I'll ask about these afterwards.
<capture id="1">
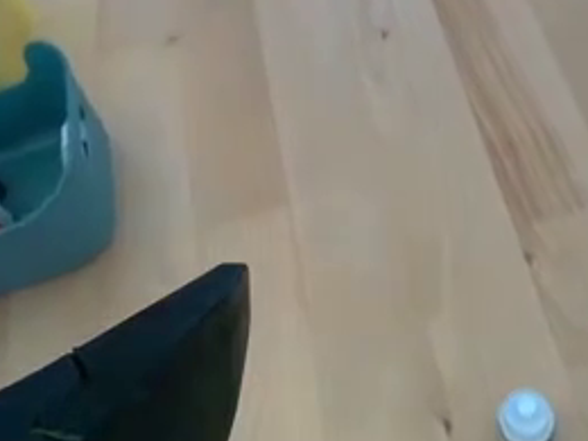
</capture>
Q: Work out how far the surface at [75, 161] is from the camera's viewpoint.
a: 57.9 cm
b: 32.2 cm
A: b
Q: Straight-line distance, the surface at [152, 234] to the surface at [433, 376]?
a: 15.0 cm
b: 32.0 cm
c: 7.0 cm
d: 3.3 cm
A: a
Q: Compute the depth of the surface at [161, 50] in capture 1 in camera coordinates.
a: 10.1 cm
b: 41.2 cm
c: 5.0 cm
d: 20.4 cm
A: b
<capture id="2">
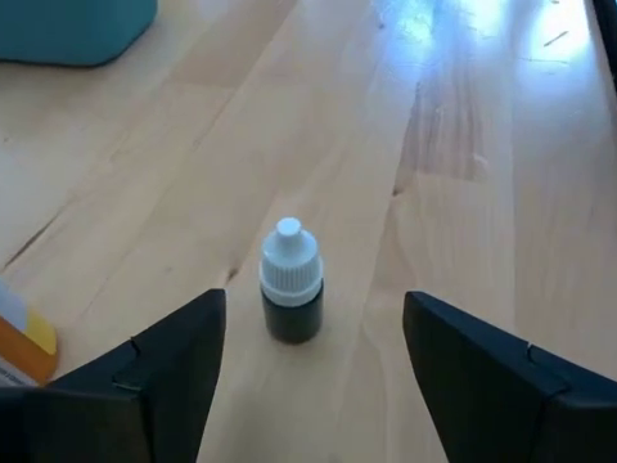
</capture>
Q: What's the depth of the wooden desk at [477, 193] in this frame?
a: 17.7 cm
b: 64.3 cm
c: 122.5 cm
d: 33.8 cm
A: a
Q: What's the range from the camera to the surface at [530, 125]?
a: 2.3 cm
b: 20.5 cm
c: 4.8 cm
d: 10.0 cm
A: b
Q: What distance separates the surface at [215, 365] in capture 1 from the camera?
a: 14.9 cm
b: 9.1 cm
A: b
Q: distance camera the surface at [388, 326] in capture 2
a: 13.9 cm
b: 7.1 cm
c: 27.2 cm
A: a
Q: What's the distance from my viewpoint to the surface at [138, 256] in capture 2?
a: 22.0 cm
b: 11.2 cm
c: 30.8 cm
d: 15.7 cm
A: d
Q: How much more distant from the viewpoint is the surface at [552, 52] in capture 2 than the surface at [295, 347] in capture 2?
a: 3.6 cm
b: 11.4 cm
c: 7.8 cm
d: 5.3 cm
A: b
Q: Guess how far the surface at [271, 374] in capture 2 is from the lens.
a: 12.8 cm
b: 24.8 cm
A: a
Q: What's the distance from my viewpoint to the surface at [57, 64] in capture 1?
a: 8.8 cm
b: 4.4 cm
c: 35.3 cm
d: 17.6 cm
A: c
